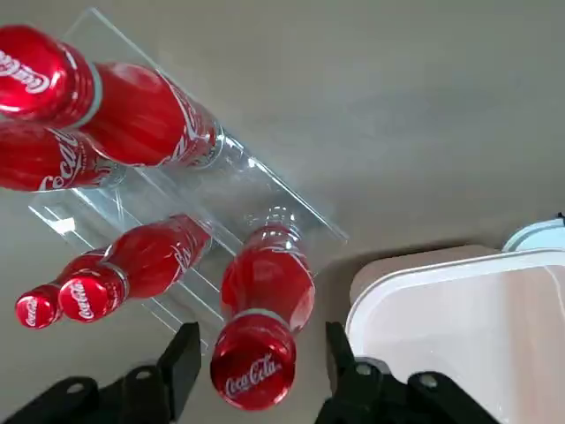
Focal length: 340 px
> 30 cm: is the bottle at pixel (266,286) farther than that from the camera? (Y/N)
N
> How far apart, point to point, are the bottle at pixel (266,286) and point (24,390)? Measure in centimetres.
52.7 cm
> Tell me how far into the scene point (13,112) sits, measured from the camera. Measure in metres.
0.102 m
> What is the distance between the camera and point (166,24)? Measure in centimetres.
41.5 cm
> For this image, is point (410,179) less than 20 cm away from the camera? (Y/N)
N
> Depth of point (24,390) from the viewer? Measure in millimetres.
476 mm
